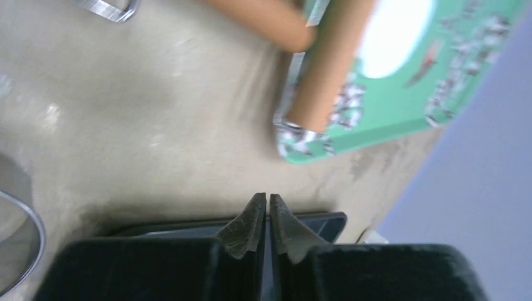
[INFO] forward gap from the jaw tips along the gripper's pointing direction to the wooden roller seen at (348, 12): 0.095 metres
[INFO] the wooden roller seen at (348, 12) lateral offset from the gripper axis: 0.050 metres right
